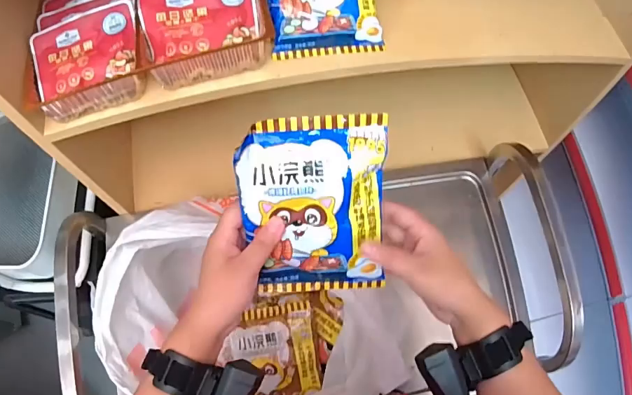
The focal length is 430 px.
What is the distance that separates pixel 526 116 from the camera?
822 mm

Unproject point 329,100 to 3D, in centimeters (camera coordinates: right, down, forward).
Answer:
(2.9, -19.2, 84.4)

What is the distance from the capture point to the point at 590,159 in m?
0.910

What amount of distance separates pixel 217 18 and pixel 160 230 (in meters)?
0.249

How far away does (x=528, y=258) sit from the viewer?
4.067ft

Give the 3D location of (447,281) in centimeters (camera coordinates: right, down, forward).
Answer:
(11.2, 6.8, 34.7)

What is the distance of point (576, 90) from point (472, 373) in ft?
2.461

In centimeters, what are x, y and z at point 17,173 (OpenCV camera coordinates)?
(-63.5, -6.9, 76.7)

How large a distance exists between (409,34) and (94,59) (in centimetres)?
36.9

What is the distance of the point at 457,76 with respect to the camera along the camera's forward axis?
33.25 inches

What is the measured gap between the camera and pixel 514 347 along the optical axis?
1.064ft

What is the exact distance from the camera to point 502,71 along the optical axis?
84.2cm

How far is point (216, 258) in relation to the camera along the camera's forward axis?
0.352m

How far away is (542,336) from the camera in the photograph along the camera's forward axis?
1.171 metres

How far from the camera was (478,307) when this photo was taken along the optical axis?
0.342 meters

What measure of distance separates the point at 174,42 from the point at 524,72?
74.3 cm

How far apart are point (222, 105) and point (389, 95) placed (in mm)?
327
